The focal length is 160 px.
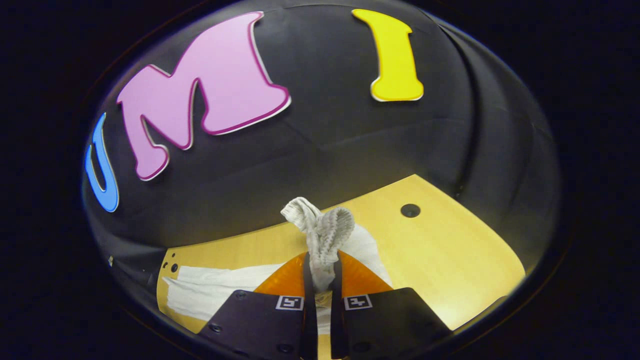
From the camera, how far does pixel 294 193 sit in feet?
1.499

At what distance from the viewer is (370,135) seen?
40.5 centimetres

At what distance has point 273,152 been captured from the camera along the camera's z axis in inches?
13.79

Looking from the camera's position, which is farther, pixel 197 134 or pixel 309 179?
pixel 309 179

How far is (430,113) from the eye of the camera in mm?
410

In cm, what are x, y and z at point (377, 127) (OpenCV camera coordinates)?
(15.4, -17.5, 39.2)

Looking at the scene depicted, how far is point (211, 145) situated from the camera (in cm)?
27.9

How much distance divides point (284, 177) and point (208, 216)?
0.951ft

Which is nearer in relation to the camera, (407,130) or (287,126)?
(287,126)

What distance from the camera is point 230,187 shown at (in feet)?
1.226

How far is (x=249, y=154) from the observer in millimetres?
332

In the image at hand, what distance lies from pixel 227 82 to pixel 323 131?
0.808 ft

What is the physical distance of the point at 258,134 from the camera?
1.005ft

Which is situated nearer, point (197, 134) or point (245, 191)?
point (197, 134)

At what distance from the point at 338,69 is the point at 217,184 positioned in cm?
42.0

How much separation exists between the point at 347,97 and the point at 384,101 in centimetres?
10.5

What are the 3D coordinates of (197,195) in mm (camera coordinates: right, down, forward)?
(-341, 35, 348)

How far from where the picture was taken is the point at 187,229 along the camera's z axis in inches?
15.69

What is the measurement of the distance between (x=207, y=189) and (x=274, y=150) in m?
0.222

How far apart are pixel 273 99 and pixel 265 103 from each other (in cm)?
1.7

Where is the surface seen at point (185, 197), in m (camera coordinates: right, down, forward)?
(-0.388, 0.045, 0.335)
